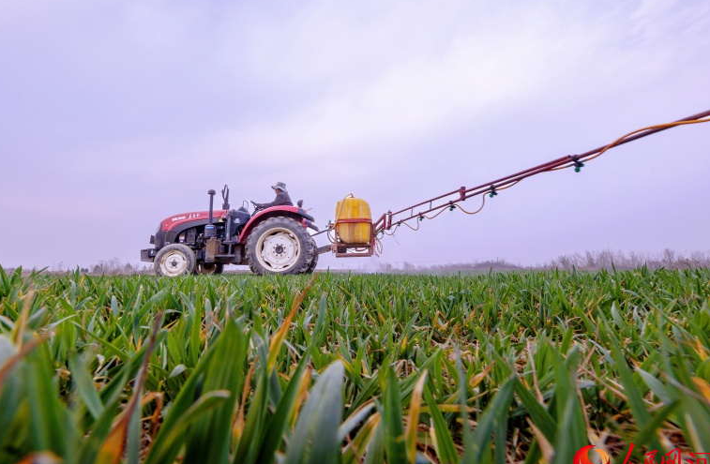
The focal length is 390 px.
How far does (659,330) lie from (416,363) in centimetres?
53

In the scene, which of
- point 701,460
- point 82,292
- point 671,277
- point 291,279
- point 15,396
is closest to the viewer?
point 15,396

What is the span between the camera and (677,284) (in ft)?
6.56

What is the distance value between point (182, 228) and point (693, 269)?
7717mm

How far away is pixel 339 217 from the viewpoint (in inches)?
261

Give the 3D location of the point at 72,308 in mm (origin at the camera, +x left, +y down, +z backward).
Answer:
(790, 216, -1077)

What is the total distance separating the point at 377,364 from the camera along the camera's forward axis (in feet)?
3.63

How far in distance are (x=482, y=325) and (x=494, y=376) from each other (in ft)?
2.86

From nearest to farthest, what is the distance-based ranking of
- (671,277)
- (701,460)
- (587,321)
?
(701,460) → (587,321) → (671,277)

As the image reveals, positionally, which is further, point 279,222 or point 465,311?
point 279,222

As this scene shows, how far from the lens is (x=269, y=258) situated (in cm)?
662

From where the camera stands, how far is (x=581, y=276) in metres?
2.73

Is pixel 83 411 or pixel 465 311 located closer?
pixel 83 411

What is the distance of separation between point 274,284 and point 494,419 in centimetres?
219

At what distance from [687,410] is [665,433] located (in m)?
0.35

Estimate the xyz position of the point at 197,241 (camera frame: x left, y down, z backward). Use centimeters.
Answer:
(300, 18, -737)

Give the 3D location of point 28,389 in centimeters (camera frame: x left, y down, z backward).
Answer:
(26, 13, -31)

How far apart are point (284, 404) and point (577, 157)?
3.53m

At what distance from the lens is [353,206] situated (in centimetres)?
660

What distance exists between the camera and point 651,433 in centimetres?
39

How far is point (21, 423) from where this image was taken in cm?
32

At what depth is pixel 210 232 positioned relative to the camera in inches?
280
